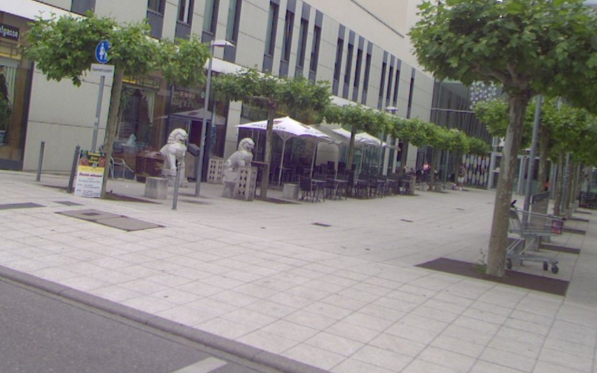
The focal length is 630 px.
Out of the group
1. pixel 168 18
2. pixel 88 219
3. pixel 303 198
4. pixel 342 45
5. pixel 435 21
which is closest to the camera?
pixel 88 219

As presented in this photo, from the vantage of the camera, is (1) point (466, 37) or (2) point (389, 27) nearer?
(1) point (466, 37)

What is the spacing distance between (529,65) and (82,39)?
790cm

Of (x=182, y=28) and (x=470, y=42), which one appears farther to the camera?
(x=182, y=28)

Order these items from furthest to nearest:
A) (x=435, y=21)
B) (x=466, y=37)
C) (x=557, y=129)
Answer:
(x=557, y=129) → (x=435, y=21) → (x=466, y=37)

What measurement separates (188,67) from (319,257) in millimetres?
5969

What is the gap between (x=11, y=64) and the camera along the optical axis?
1547cm

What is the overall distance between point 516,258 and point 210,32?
596 inches

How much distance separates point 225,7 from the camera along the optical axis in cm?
2301

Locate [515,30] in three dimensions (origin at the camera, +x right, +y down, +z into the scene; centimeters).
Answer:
(275, -192, 813)

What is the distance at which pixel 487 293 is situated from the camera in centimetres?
779

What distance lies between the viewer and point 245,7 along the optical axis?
79.8ft

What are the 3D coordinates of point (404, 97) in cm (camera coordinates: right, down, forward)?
(759, -624, 4571)

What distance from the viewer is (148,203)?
1304cm

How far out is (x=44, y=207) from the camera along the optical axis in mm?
9509

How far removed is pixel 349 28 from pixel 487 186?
74.1ft

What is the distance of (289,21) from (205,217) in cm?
1858

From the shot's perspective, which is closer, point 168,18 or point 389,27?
point 168,18

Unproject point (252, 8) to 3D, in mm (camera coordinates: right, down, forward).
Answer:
(-1855, -6909, 24873)

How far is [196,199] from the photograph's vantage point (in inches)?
633

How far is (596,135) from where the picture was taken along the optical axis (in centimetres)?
1514

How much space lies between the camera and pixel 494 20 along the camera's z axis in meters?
8.46

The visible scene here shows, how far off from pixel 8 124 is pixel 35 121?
66 cm
